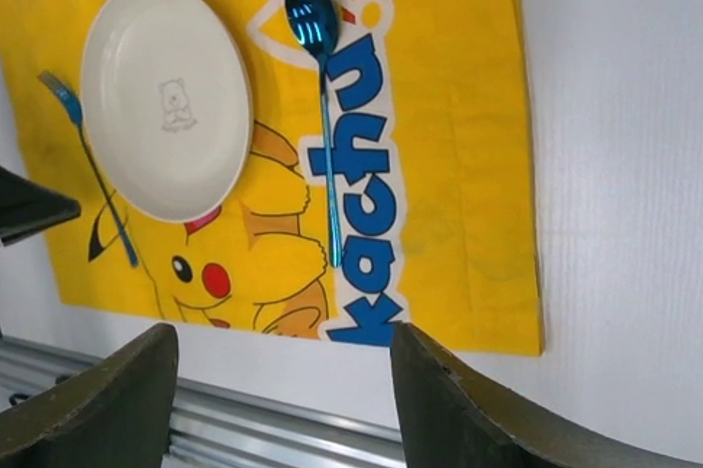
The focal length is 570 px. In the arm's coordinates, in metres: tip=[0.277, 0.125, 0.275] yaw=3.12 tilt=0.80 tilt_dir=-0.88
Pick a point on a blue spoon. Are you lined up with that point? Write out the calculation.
Blue spoon: pixel (308, 6)
Spot straight below the gripper: (518, 185)
Offset right in the picture ≈ -0.143 m
Offset up in the picture ≈ 0.110 m
Picture right, in the arm's axes = (cos(yaw), sin(yaw)) = (cos(3.12), sin(3.12)) = (-1.000, 0.022)
Picture up, in the arm's axes = (-sin(yaw), cos(yaw)) = (-0.022, -1.000)
Move = offset right × picture right + offset up × picture up = -0.143 × (-1.000, 0.022) + 0.110 × (-0.022, -1.000) = (0.141, -0.113) m
New position = tip + move = (0.277, 0.125) + (0.141, -0.113) = (0.418, 0.012) m
Length of the move = √(0.141² + (-0.113)²) = 0.181 m
Lined up (within 0.02 m)? 0.181 ≥ 0.02, so no
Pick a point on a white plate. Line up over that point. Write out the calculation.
White plate: pixel (167, 102)
Spot straight below the gripper: (518, 185)
Offset right in the picture ≈ -0.301 m
Offset up in the picture ≈ 0.043 m
Picture right, in the arm's axes = (cos(yaw), sin(yaw)) = (cos(3.12), sin(3.12)) = (-1.000, 0.022)
Picture up, in the arm's axes = (-sin(yaw), cos(yaw)) = (-0.022, -1.000)
Move = offset right × picture right + offset up × picture up = -0.301 × (-1.000, 0.022) + 0.043 × (-0.022, -1.000) = (0.300, -0.050) m
New position = tip + move = (0.277, 0.125) + (0.300, -0.050) = (0.577, 0.075) m
Length of the move = √(0.300² + (-0.050)²) = 0.304 m
Lined up before the move (within 0.02 m)? 0.304 ≥ 0.02, so no
